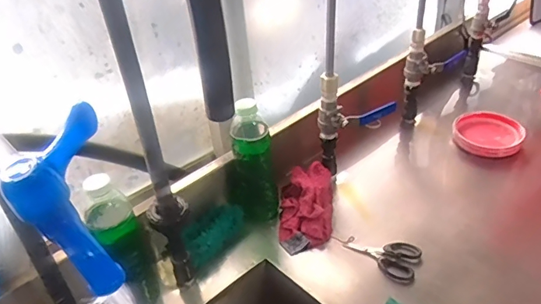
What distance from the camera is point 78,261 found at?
0.837 ft

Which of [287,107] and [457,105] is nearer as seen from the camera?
[287,107]

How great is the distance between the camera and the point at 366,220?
732mm

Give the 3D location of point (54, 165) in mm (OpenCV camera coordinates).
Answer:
(-121, 7, 254)

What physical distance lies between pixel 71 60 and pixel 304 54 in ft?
1.43

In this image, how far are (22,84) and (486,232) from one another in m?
0.70

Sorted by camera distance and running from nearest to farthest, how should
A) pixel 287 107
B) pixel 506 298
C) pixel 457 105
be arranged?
1. pixel 506 298
2. pixel 287 107
3. pixel 457 105

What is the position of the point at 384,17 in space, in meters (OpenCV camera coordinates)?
(0.246, -0.291, 0.983)

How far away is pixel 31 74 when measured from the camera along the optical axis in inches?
23.59

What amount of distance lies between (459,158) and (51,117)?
2.284ft

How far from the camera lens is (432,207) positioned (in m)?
0.79

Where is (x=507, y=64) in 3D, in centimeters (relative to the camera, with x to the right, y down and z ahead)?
(58.7, -21.6, 113.5)

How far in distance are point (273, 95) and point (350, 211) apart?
26.3cm

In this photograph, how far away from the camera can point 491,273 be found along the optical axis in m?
0.64

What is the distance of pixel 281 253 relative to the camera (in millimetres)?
690

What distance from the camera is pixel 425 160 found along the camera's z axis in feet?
3.61

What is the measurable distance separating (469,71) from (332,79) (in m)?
0.52

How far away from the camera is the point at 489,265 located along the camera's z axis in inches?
25.48

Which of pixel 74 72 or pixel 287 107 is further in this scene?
pixel 287 107

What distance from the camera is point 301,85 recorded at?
917 mm

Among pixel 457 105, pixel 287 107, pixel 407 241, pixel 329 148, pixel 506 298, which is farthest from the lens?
pixel 457 105

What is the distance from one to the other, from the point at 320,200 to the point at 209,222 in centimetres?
17.7
